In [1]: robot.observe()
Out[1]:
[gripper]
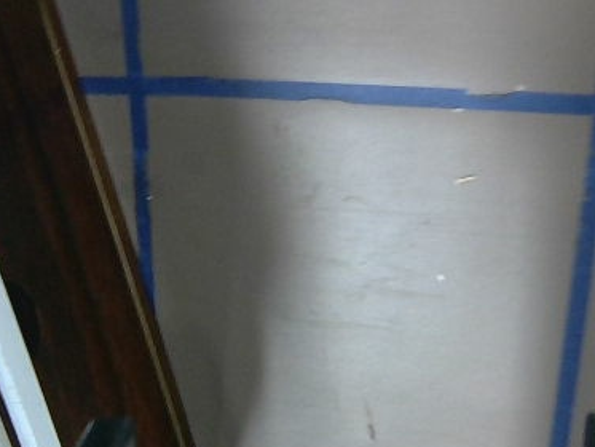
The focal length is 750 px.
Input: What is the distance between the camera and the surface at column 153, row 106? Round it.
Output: 16 inches
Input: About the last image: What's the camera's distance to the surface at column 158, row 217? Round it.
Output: 16 inches
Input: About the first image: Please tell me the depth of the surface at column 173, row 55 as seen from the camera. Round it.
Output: 15 inches
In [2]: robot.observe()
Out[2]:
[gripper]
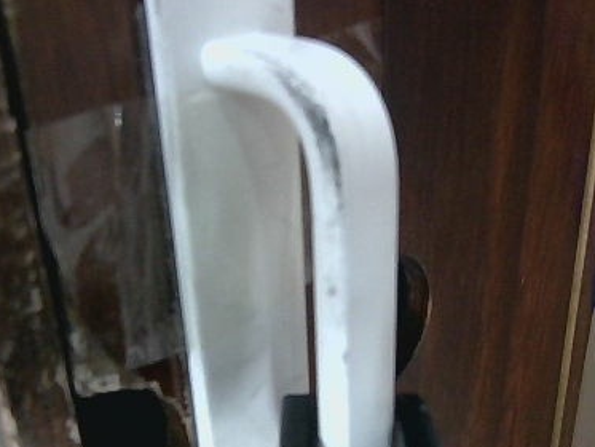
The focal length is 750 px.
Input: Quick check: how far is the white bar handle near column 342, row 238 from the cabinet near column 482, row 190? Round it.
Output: 4 inches
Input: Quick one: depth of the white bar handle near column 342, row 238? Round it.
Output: 4 inches
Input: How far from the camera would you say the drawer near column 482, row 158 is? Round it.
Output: 8 inches
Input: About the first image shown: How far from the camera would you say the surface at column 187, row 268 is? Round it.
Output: 17 inches
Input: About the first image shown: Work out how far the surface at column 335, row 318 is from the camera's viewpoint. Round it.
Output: 16 inches
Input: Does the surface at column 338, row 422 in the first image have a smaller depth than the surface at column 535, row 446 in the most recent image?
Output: no
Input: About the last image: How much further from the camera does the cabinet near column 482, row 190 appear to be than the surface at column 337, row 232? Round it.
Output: 3 inches
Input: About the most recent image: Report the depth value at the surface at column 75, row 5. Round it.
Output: 4 inches
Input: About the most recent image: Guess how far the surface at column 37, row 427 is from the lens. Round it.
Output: 5 inches
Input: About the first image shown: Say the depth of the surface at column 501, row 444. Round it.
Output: 16 inches
